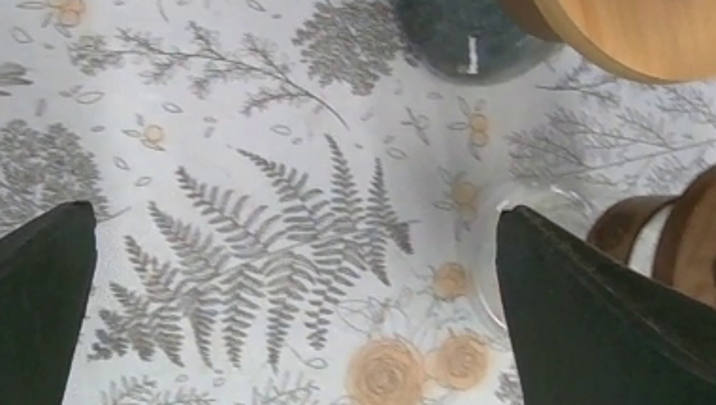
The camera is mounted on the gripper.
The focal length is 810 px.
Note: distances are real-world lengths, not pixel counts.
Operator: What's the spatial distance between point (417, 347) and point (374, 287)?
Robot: 0.04 m
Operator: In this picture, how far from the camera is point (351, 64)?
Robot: 0.39 m
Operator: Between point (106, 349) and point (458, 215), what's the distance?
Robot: 0.18 m
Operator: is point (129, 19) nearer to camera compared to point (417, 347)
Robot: Yep
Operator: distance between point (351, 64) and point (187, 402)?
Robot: 0.17 m
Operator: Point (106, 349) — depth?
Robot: 0.35 m
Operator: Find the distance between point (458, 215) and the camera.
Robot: 0.41 m
